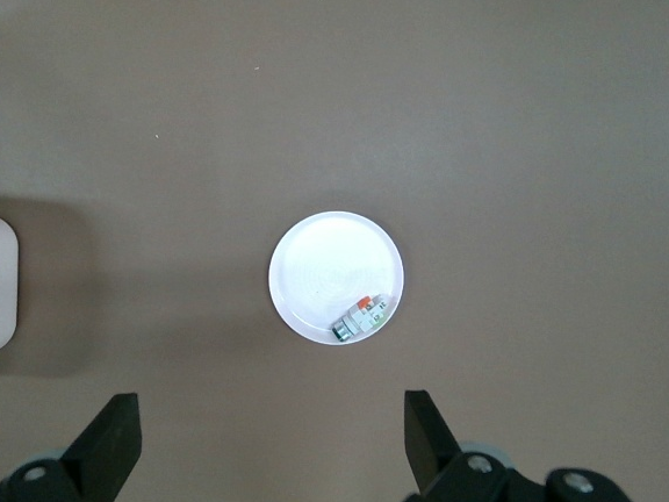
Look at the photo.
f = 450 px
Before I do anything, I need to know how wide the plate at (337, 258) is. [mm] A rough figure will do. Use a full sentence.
The width of the plate at (337, 258) is 185mm.
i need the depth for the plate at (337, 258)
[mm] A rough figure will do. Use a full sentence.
The camera is separated from the plate at (337, 258) by 629mm.
